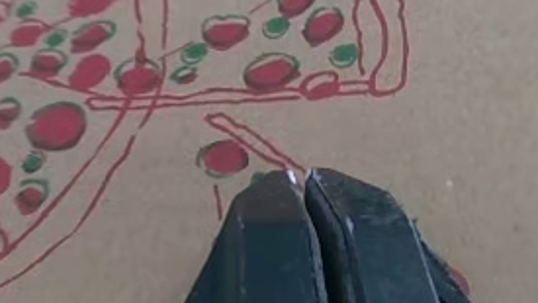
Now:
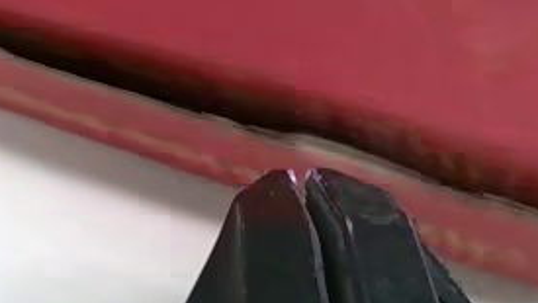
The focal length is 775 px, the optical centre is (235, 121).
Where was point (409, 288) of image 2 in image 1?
on the gripper
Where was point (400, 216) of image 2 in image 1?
on the gripper
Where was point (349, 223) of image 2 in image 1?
on the gripper
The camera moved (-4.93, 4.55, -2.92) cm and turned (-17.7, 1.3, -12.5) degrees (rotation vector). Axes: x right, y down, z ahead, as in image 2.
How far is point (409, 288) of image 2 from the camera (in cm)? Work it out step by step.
In image 1: it moves with the camera, so can't triangulate
Depth by eye: about 6.8 cm
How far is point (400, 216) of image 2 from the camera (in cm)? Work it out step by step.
In image 1: it moves with the camera, so can't triangulate
Depth by eye: about 7.8 cm
